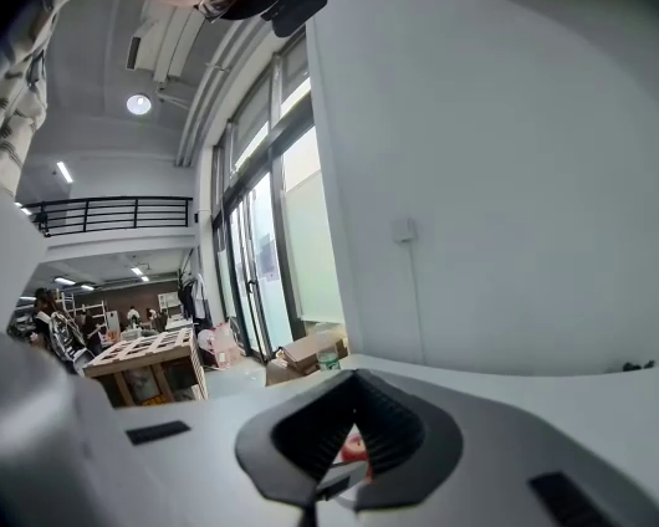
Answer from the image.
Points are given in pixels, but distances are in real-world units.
[request] How distant is the spot at pixel (348, 225) from the spot at pixel (438, 204)? Answer in a sentence.
[reply] My estimate is 40.8 cm.
[request] How distant is the spot at pixel (236, 251) from the spot at pixel (386, 352)? Answer in a sentence.
[reply] My estimate is 265.0 cm.
[request] How distant is the spot at pixel (340, 254) from the spot at pixel (413, 205)? Answer in a sentence.
[reply] My estimate is 39.8 cm.
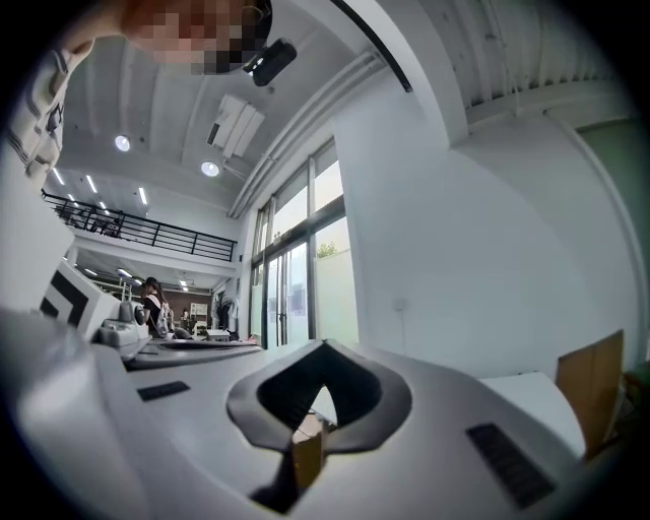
[request] How distant is the spot at pixel (291, 163) from the spot at pixel (319, 189)? Answer in a sentence.
[reply] My estimate is 129.0 cm.
[request] How distant is the spot at pixel (222, 279) from the spot at pixel (231, 233)? Answer in a sentence.
[reply] My estimate is 183.3 cm.
[request] How distant is the spot at pixel (274, 121) from the spot at pixel (458, 329)? Answer in a sentence.
[reply] My estimate is 465.2 cm.
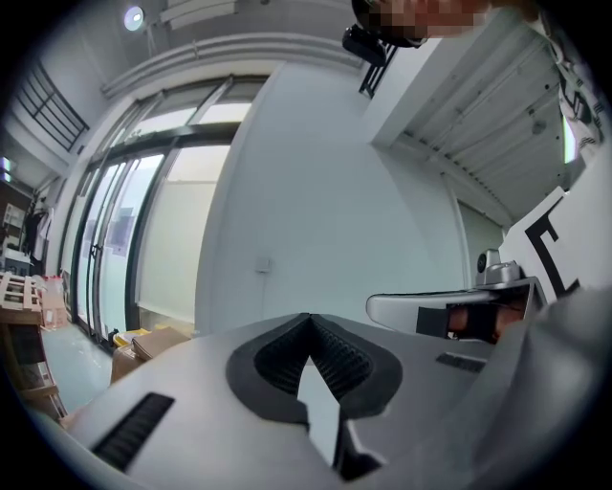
[request] How distant is the spot at pixel (185, 186) from the spot at pixel (187, 147)? Answer in a sentence.
[reply] My estimate is 57.7 cm.
[request] How distant is the spot at pixel (315, 372) from the spot at pixel (202, 144)? Answer in a sentence.
[reply] My estimate is 217.7 cm.
[request] How distant is the spot at pixel (291, 154) from the spot at pixel (360, 135)? Answer in a sentence.
[reply] My estimate is 75.2 cm.
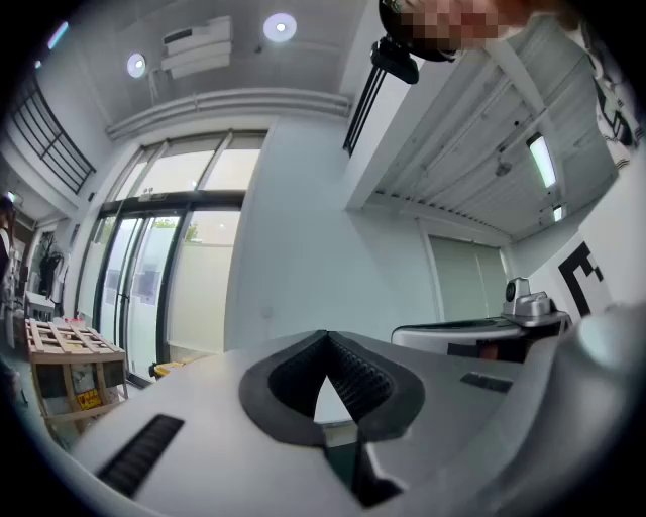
[request] How distant is the spot at pixel (431, 197) from the spot at pixel (403, 305)? Answer in a sentence.
[reply] My estimate is 155.9 cm.
[request] How distant is the spot at pixel (314, 288) from the spot at pixel (341, 127)? Answer in a sentence.
[reply] My estimate is 309.4 cm.
[request] How distant is the spot at pixel (304, 192) from the spot at pixel (433, 222)? Answer in a sentence.
[reply] My estimate is 200.4 cm.
